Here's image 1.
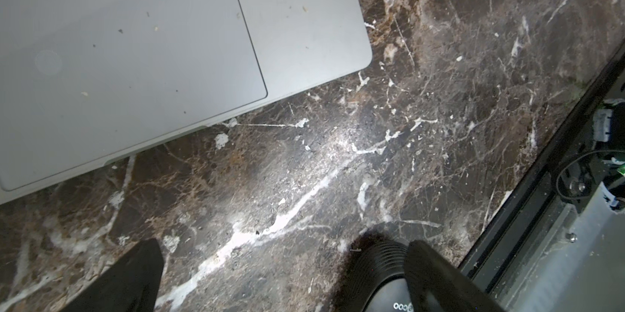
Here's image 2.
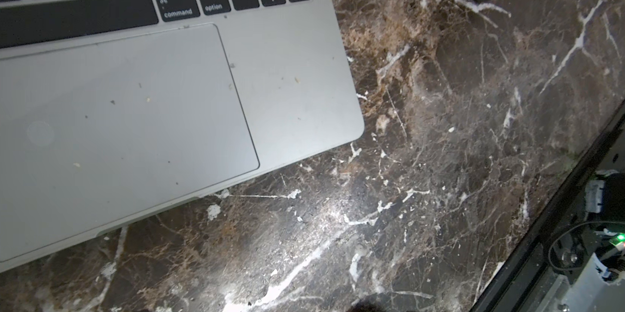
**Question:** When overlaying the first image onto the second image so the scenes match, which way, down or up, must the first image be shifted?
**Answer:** Down

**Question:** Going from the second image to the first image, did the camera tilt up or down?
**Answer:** Down

